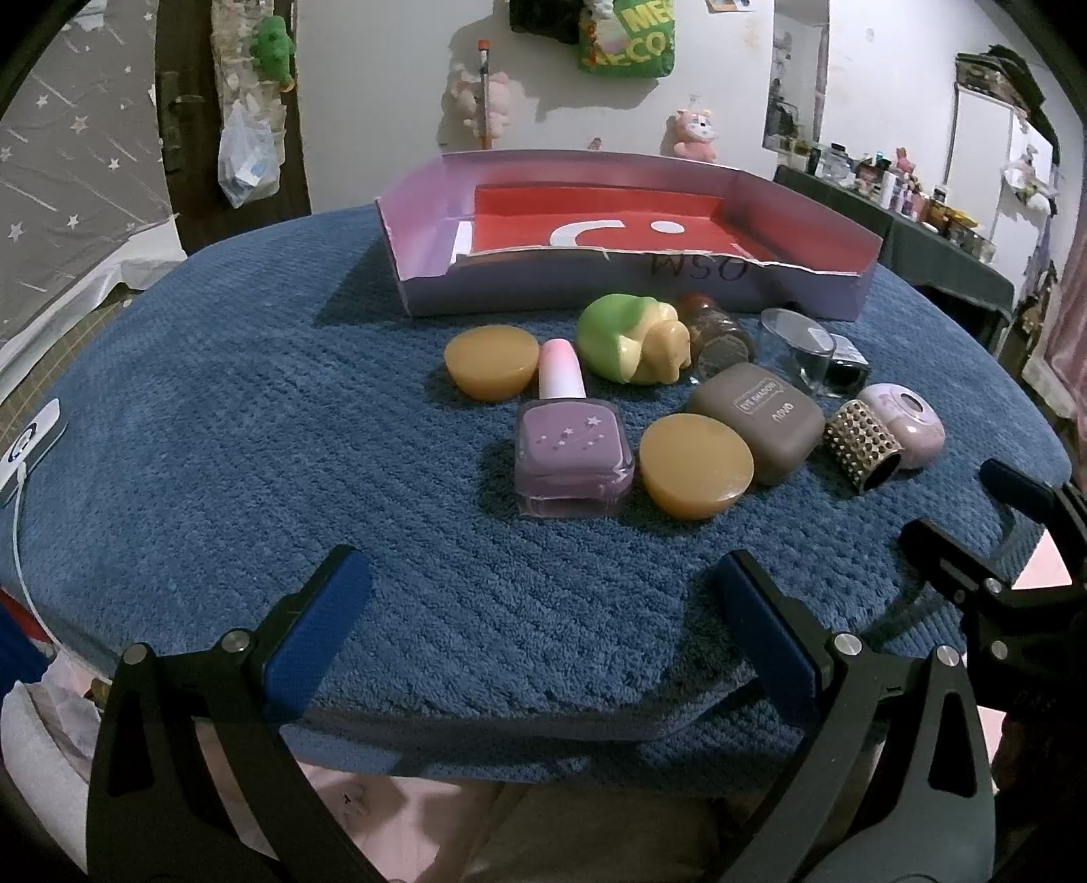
Width of the nail polish bottle at pixel column 575, row 461 please. (Unit: cm)
Answer: 3.3 cm wide.
The blue cloth at pixel column 265, row 412 or the nail polish bottle at pixel column 575, row 461, which one's closer?
Answer: Looks like the nail polish bottle.
